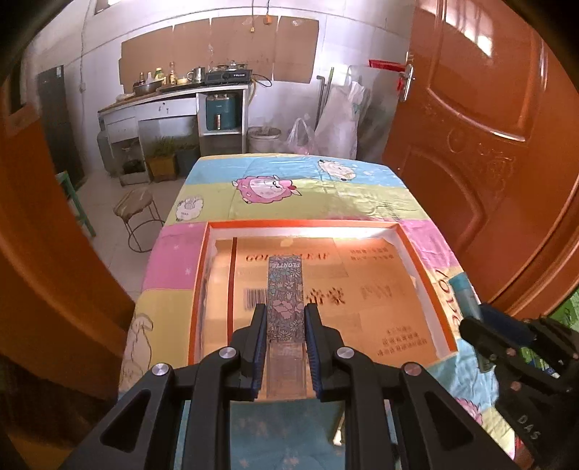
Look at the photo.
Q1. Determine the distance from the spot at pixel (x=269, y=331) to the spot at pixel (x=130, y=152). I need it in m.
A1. Around 2.022 m, point to point.

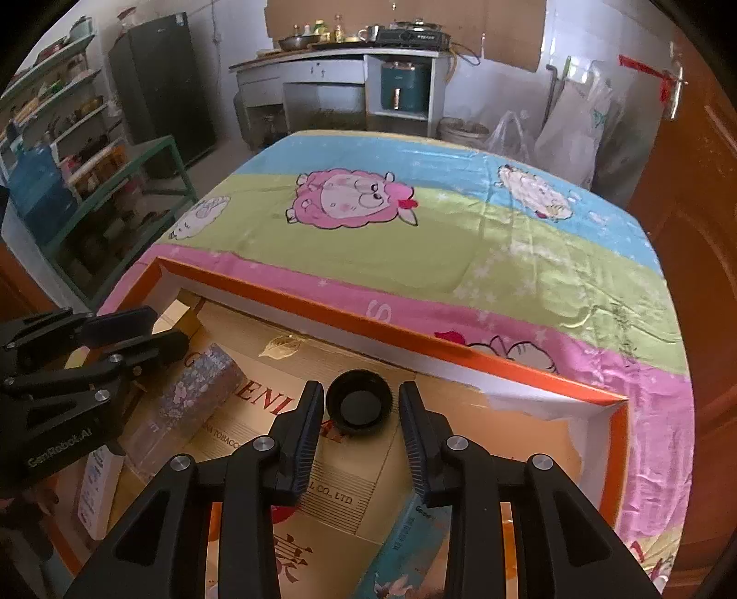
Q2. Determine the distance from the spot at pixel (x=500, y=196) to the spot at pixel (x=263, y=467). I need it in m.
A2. Around 0.283 m, point to point.

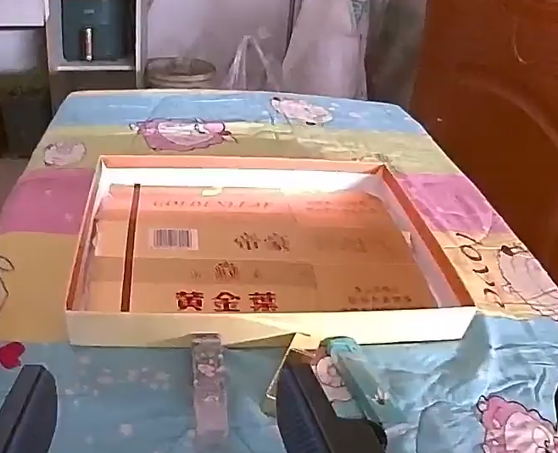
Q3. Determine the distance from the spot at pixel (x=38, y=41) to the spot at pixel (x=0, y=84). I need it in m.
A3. Around 0.237 m, point to point.

